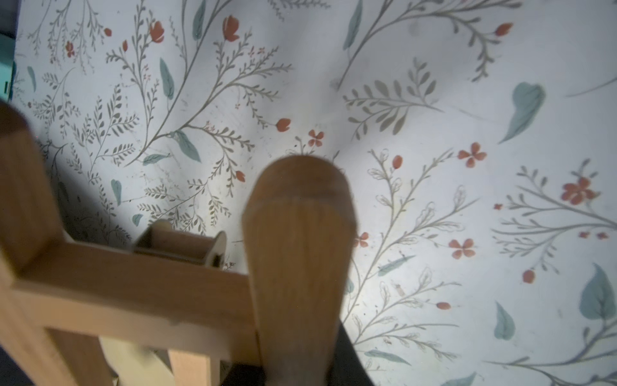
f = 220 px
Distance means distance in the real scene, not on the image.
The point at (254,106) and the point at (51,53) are 25.7 centimetres apart.
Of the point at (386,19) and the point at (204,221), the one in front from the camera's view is the point at (386,19).
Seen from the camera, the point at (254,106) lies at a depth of 16.4 centimetres.
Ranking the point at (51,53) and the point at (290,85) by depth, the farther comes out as the point at (51,53).
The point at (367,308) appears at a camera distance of 17.0 centimetres.
